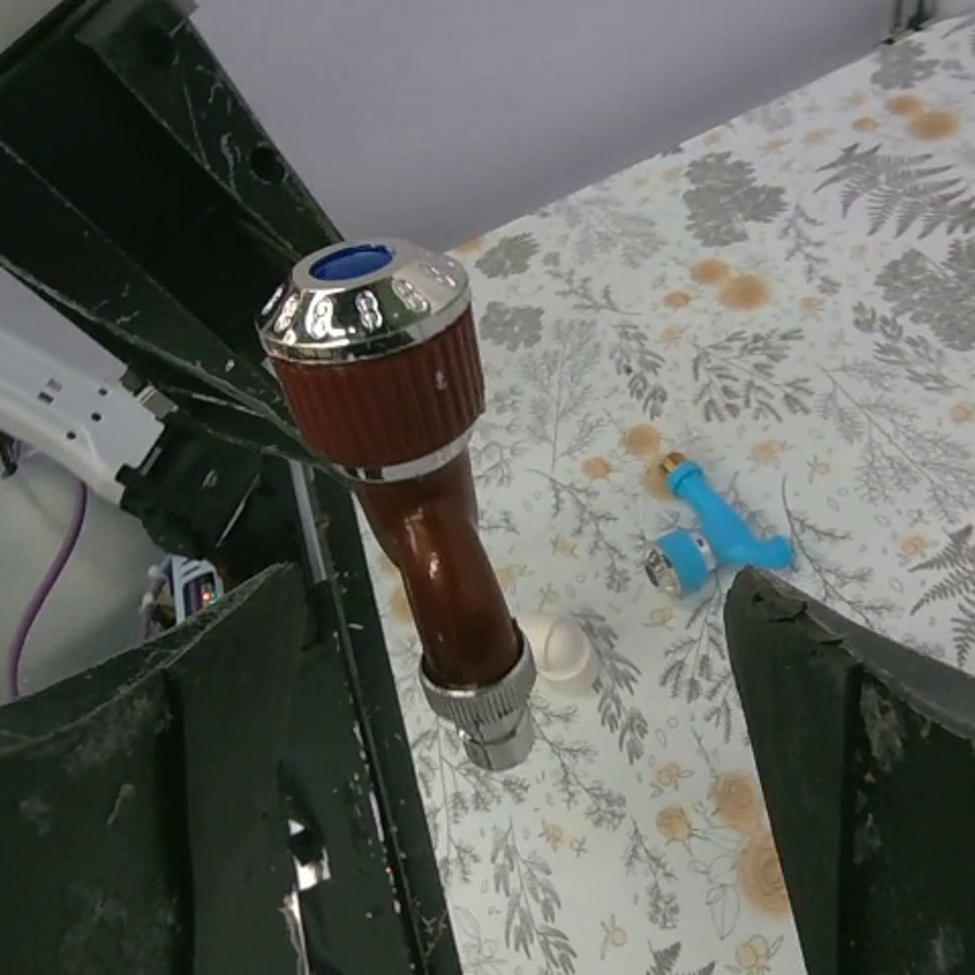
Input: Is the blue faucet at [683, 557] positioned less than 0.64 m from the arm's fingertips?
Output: Yes.
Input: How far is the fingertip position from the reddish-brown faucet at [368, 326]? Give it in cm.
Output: 5.4 cm, roughly.
